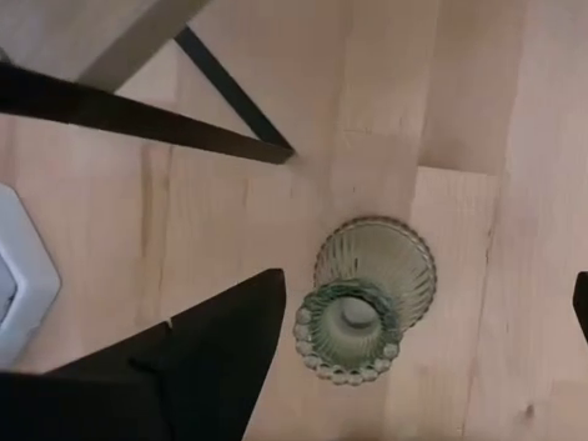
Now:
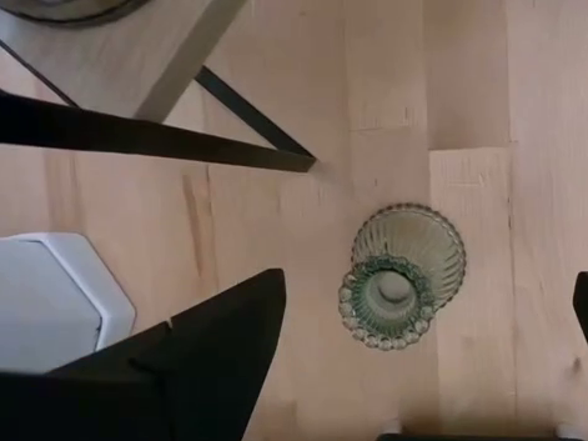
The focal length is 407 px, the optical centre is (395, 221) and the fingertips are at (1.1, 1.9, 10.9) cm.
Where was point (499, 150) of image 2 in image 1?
[490, 179]
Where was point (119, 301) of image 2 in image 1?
[43, 271]
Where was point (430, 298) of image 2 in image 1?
[397, 334]
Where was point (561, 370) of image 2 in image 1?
[513, 414]
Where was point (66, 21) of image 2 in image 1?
out of view
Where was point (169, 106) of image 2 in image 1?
[129, 72]
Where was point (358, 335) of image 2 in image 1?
[311, 363]
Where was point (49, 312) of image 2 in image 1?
out of view
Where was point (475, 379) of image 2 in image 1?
[424, 410]
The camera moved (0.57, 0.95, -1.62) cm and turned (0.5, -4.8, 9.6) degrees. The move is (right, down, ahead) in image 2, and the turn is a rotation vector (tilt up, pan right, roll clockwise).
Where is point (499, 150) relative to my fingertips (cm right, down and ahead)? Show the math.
Match in image 1: (490, 179)
Lens distortion: small
With the camera's turn undone = (490, 179) rotated by (-0.5, 4.8, -9.6) degrees = (518, 163)
Disparity in x = 518 - 499 = 19 px
Pixels from centre = 518 - 395 = 123 px
Depth = (focal length * move right - pixels from centre * move ahead) / disparity = (407 * 0.57 - 123 * (-1.62)) / 19 = (231.99 - (-199.26)) / 19 = 431.25 / 19 = 22.7 cm
Right of the camera = (x - centre x) * depth / focal length = (499 - 395) * 22.7 / 407 = 5.8 cm
Down from the camera = (y - centre y) * depth / focal length = (150 - 221) * 22.7 / 407 = -4.0 cm
From the fingertips = (right, down, depth) - fingertips = (5.8, -4.0, 22.7) - (1.1, 1.9, 10.9) = (4.7, -5.9, 11.8) cm
If I closed now, would that point be between the fingertips? no
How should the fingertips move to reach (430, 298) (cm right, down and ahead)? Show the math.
Match in image 1: (397, 334)
Lens distortion: small
With the camera's turn undone = (397, 334) rotated by (-0.5, 4.8, -9.6) degrees = (450, 334)
Disparity in y = 334 - 298 = 36 px
Pixels from centre = 334 - 221 = 113 px
Depth = (focal length * move down - pixels from centre * move ahead) / disparity = (407 * 0.95 - 113 * (-1.62)) / 36 = (386.65 - (-183.06)) / 36 = 569.71 / 36 = 15.8 cm
Right of the camera = (x - centre x) * depth / focal length = (430 - 395) * 15.8 / 407 = 1.4 cm
Down from the camera = (y - centre y) * depth / focal length = (298 - 221) * 15.8 / 407 = 3.0 cm
From the fingertips = (right, down, depth) - fingertips = (1.4, 3.0, 15.8) - (1.1, 1.9, 10.9) = (0.3, 1.1, 4.9) cm
If I closed now, would that point be between the fingertips? no
